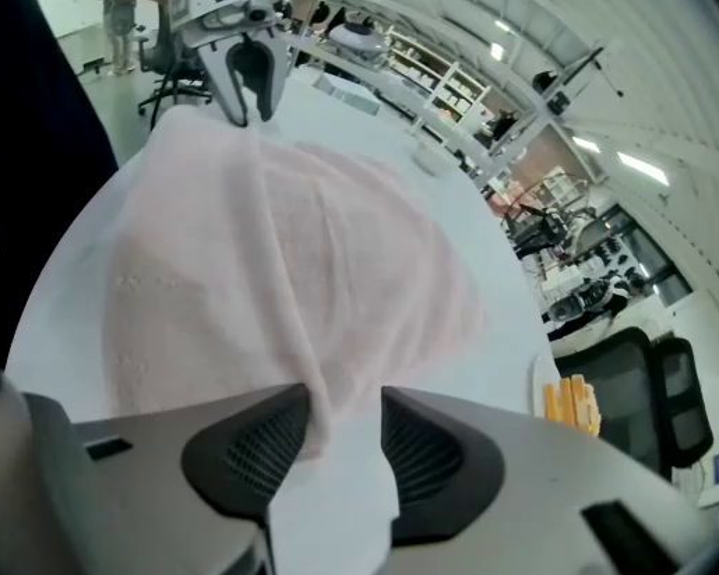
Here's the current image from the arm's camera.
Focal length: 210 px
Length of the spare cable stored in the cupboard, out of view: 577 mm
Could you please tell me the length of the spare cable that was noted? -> The spare cable is noted as 577 mm long.
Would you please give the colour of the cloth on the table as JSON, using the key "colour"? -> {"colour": "pale pink"}
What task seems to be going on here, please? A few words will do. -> Folding or spreading out a cloth
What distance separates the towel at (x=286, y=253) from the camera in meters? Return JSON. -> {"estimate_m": 0.160}
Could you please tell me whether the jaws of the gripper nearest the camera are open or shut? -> The jaws of the nearest gripper are open, with a gap between them.
